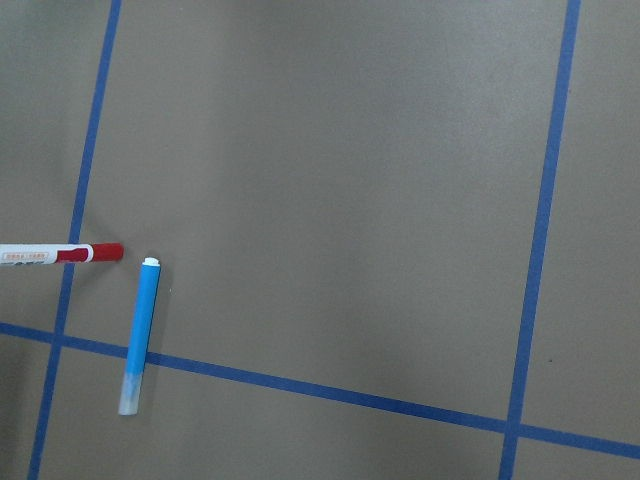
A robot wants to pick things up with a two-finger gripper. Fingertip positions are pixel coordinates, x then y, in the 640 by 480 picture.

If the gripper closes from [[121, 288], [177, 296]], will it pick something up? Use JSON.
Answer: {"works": false, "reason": "blocked"}

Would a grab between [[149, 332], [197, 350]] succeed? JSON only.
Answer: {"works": false, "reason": "finger_hits_object"}

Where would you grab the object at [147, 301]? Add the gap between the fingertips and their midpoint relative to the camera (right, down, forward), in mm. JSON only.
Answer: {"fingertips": [[123, 331], [162, 338]], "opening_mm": 36, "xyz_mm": [-154, 84, 402]}

